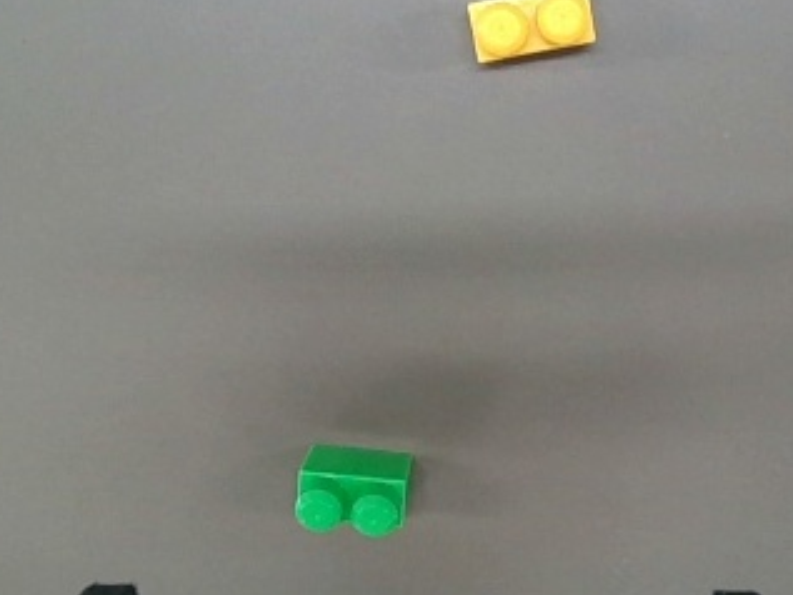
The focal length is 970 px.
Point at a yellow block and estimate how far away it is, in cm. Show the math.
Pixel: (546, 21)
Endpoints: (474, 33), (590, 12)
Apparent span = √((590 − 474)² + (33 − 12)²) = 118 px
Physical span ≈ 6.1 cm
Depth = focal length × physical span / apparent span = 970 × 6.1 / 118 = 50.1 cm
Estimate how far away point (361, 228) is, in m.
0.544
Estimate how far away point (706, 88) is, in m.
0.528
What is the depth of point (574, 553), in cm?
58.9
